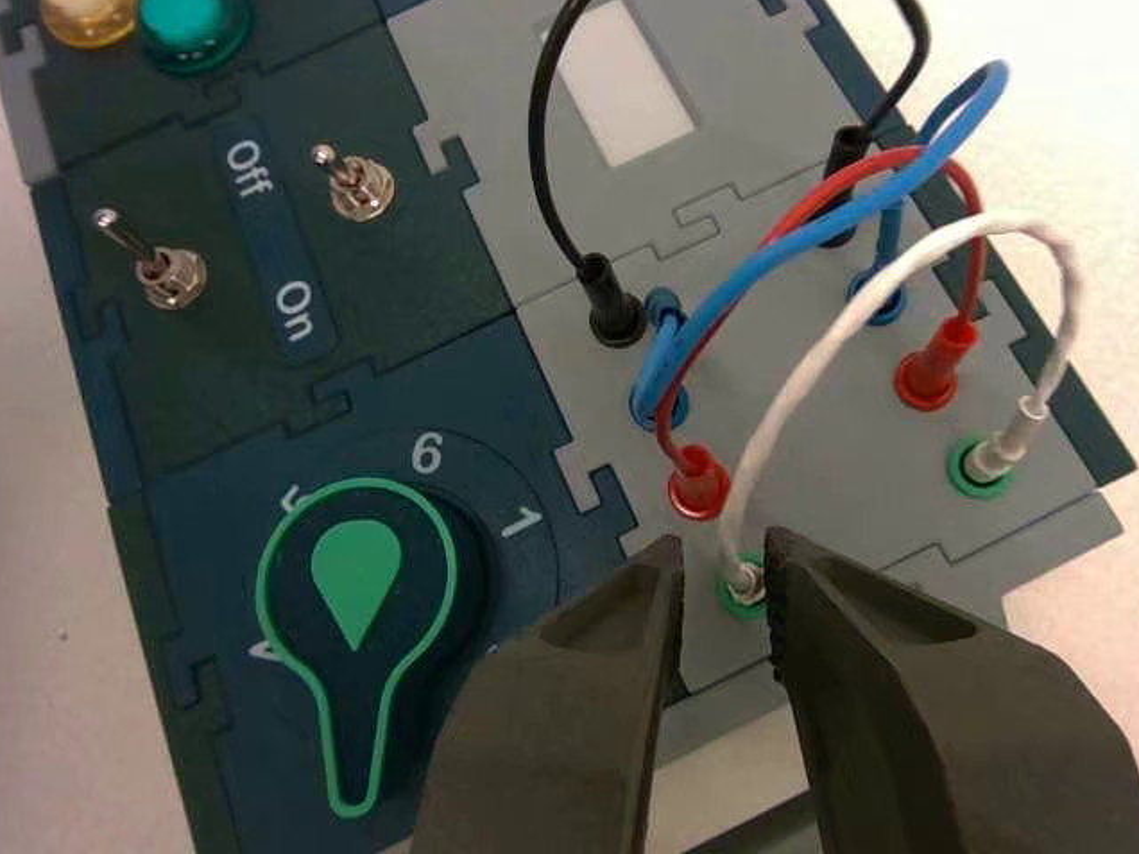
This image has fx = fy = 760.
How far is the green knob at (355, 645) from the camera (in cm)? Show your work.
True size ≈ 3.4 cm
Edge pixels: (292, 670), (452, 608)
Apparent size = √((452 - 292)² + (670 - 608)²) = 172 px
Depth = focal length × true size / apparent size = 760 × 3.4 / 172 = 15.0 cm
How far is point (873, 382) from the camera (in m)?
0.173
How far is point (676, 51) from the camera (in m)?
0.200
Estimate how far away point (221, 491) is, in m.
0.179
